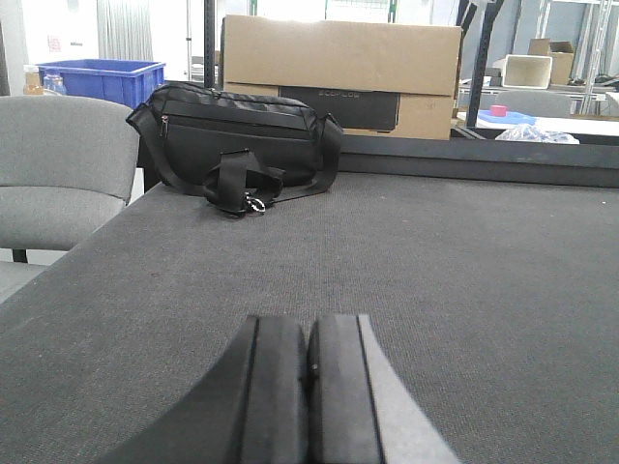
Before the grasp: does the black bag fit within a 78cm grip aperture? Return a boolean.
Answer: True
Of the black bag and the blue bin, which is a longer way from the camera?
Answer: The blue bin
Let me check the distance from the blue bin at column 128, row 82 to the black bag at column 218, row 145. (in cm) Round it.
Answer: 80cm
